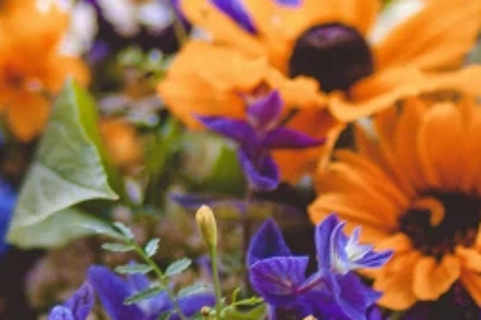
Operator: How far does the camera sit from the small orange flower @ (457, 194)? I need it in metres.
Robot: Maybe 0.547 m.
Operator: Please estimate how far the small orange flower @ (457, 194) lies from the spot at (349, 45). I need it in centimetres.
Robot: My estimate is 4.8 cm.
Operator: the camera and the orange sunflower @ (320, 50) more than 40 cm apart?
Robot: yes
